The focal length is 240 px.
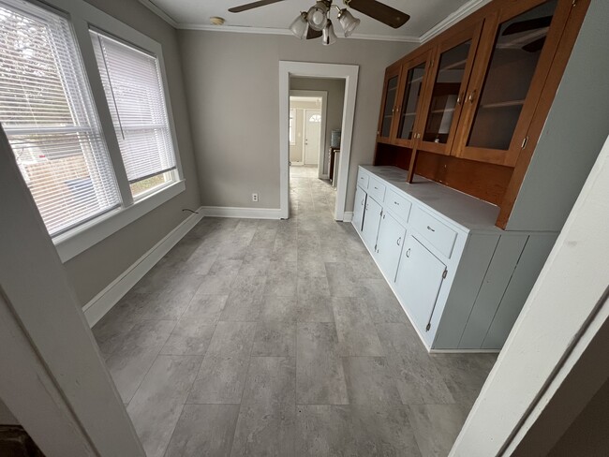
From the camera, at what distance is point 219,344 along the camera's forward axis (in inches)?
64.1

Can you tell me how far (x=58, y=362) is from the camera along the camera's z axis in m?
0.43

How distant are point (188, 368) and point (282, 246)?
67.2 inches

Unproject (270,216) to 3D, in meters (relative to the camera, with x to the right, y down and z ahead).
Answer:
(-0.56, -0.19, 3.85)

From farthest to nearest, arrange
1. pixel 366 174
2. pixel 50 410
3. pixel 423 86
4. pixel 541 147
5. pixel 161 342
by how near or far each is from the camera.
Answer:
pixel 366 174
pixel 423 86
pixel 161 342
pixel 541 147
pixel 50 410

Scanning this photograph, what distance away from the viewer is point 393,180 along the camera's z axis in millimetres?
2445

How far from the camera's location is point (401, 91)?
2.56 m

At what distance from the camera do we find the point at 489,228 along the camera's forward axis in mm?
1279

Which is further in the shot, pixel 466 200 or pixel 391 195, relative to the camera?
pixel 391 195

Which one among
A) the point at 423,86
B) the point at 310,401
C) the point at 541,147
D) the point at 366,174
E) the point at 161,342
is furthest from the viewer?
the point at 366,174

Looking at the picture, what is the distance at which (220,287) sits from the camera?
2.19 metres

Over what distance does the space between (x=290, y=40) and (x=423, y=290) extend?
3.26m

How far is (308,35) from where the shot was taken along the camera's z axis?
6.05ft

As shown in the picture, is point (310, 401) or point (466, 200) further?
point (466, 200)

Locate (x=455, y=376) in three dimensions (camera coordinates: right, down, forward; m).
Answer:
(0.94, 0.93, 1.46)

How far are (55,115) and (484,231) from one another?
2.70 meters

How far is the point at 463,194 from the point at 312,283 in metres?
1.55

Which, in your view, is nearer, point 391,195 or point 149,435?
point 149,435

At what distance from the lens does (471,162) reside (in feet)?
6.51

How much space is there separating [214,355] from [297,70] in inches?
130

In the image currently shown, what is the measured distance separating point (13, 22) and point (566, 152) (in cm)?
294

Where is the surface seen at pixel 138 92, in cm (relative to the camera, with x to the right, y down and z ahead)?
(-162, -133, 229)

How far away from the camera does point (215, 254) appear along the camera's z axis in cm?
275
